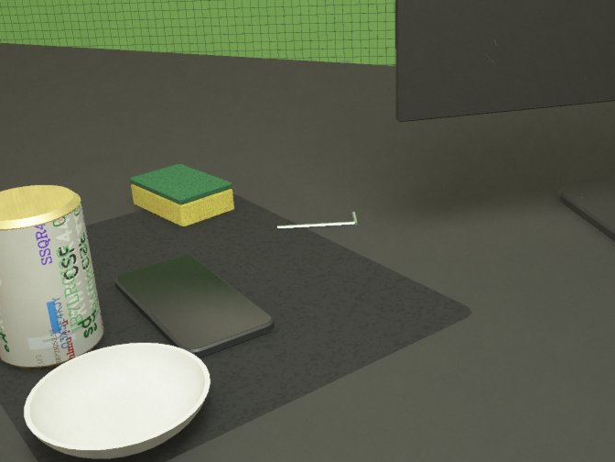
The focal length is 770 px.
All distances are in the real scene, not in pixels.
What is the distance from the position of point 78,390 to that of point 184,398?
69mm

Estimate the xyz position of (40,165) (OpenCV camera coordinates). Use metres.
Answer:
(-0.331, -0.081, 0.961)

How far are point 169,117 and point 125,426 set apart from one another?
29.44 inches

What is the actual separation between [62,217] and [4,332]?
0.296 feet

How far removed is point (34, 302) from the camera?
50.7cm

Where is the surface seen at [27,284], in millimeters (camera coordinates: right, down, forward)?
(-181, 35, 501)

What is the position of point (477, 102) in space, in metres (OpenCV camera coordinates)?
(0.139, -0.105, 0.633)

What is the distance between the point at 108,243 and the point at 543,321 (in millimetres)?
397

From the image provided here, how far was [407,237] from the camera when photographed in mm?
702

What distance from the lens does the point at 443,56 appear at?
614 millimetres

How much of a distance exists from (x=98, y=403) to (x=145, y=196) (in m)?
0.338

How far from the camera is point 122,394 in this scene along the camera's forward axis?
1.610 feet

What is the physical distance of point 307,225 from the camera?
28.87 inches

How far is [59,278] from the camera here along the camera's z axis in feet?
1.672

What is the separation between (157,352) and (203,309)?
0.265 feet

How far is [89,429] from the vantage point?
46.0 centimetres

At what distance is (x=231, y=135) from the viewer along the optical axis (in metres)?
1.043

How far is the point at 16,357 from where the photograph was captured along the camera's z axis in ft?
1.720
